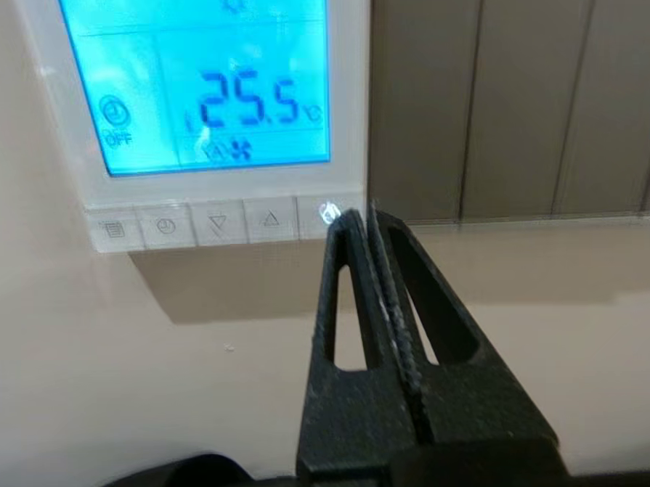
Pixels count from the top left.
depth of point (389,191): 13.6 centimeters.
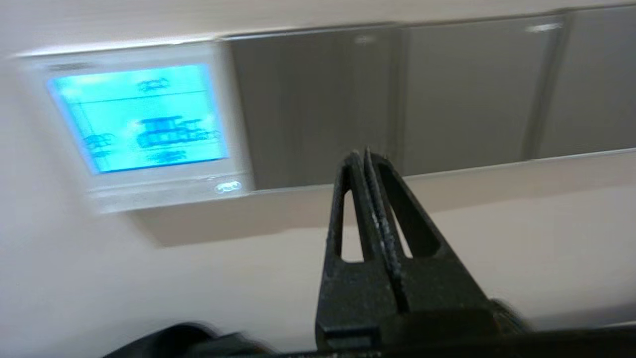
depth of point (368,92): 16.4 centimeters.
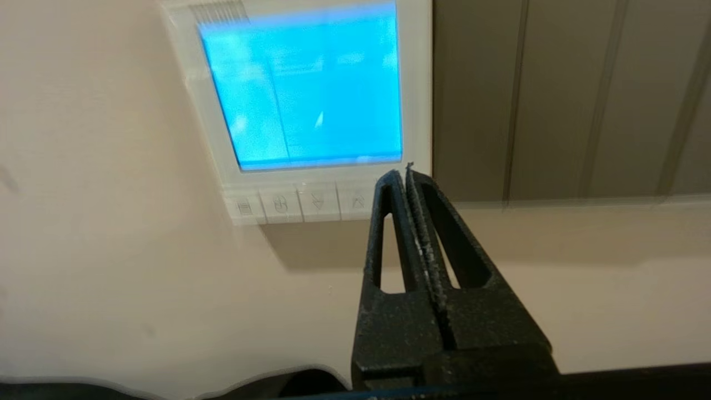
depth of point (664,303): 18.0 centimeters.
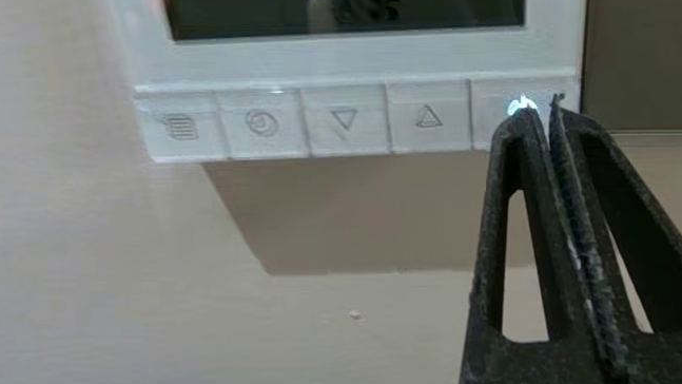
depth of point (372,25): 11.6 centimeters.
